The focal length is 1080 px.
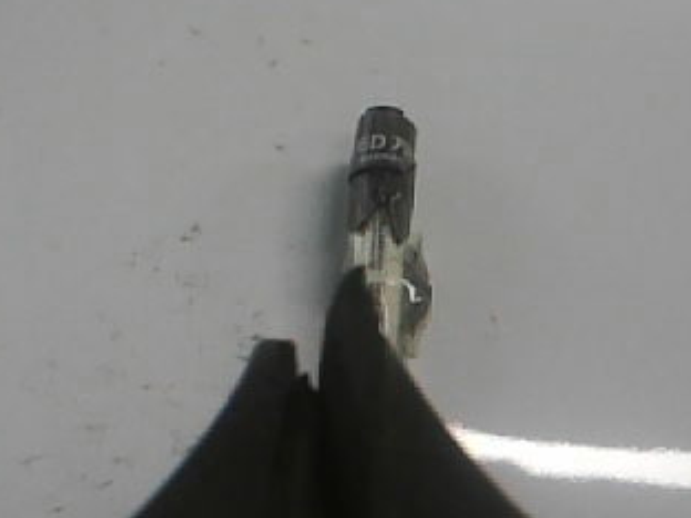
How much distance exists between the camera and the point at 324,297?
35.1 cm

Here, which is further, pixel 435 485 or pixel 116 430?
pixel 116 430

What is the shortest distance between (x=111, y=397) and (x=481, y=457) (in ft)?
0.381

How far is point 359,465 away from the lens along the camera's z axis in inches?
3.88

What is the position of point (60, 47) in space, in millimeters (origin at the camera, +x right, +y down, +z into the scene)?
(-96, -72, 362)

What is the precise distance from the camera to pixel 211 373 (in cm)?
34.4

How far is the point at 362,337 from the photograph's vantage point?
4.61 inches

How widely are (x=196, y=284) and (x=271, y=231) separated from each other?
30 millimetres

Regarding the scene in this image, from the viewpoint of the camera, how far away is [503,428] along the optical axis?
1.136 feet

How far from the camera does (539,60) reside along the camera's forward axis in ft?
1.212

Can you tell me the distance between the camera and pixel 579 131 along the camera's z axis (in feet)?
1.200

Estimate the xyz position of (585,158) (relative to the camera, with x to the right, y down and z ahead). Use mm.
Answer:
(81, -34, 364)

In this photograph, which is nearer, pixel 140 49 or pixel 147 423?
pixel 147 423

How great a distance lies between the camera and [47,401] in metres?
0.340

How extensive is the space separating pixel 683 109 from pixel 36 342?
0.743ft

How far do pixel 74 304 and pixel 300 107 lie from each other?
0.321ft

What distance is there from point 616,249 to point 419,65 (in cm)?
9.0

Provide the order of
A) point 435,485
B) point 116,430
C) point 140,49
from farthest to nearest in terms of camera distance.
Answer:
1. point 140,49
2. point 116,430
3. point 435,485

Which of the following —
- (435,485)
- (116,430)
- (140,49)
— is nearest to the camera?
(435,485)

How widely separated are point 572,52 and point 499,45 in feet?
0.083

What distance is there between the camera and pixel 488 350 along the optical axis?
351 mm

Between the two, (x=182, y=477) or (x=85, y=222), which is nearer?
(x=182, y=477)

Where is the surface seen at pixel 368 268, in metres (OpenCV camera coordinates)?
(0.007, 0.003, 0.334)
